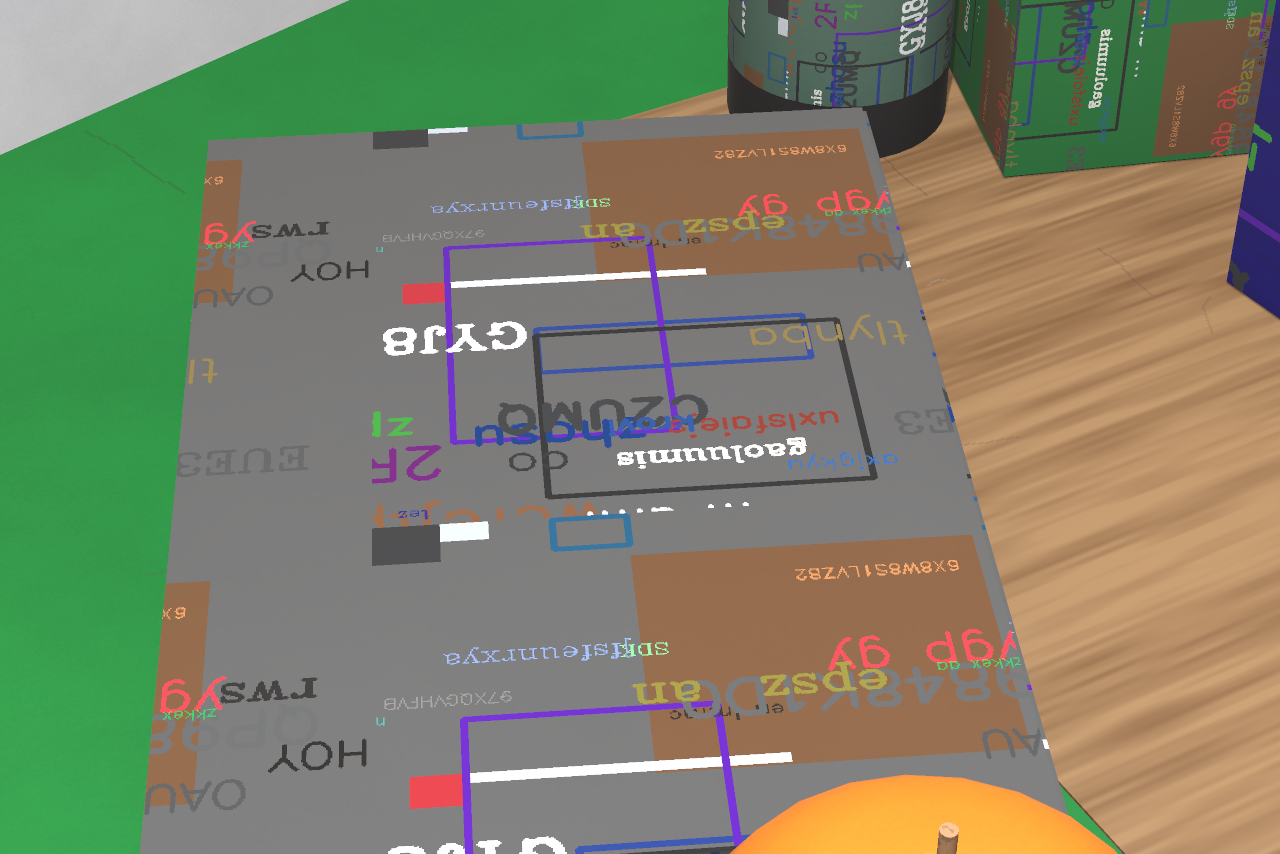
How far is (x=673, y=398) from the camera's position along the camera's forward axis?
0.47 meters

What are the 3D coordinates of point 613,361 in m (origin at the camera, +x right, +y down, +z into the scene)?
(-0.005, -0.013, 0.483)

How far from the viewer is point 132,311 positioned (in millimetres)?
534

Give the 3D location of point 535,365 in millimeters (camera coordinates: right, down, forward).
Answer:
(-20, -12, 482)

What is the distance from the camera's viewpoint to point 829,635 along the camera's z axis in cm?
42.3

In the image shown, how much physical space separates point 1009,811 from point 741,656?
0.09 meters

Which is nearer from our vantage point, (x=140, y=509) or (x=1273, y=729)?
(x=1273, y=729)

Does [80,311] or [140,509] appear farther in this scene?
[80,311]

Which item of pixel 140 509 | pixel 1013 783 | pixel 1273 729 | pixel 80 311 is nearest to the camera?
pixel 1013 783

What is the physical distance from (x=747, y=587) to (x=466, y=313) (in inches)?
3.82

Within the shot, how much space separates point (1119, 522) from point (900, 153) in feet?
0.44

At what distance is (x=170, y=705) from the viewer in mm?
412

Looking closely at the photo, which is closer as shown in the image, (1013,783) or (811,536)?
(1013,783)

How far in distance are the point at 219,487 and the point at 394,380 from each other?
4.3 centimetres

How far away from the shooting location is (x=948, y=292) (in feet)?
1.76

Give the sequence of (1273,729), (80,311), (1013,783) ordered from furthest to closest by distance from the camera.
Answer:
(80,311) > (1273,729) > (1013,783)

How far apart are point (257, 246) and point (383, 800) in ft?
0.52

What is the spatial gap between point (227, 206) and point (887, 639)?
186mm

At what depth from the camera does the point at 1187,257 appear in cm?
54.6

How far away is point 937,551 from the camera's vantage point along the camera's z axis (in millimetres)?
440

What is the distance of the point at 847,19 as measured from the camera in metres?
0.55

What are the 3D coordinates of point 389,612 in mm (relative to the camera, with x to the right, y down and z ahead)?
(-43, 32, 429)

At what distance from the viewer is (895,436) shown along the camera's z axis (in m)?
0.47
